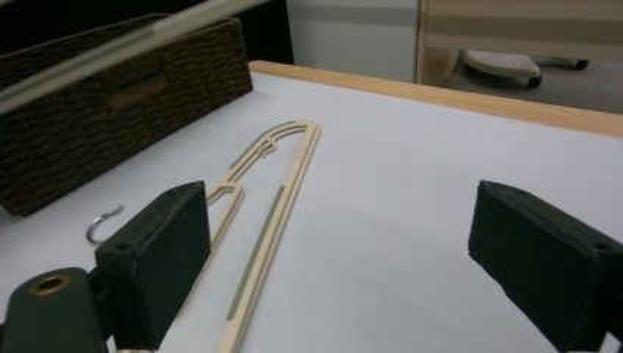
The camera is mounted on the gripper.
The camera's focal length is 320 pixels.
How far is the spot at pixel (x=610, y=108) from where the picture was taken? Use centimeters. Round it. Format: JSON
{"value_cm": 139}
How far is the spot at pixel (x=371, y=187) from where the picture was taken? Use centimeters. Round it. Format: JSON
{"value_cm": 33}
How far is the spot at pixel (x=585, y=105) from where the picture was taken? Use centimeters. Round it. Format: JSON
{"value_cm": 143}
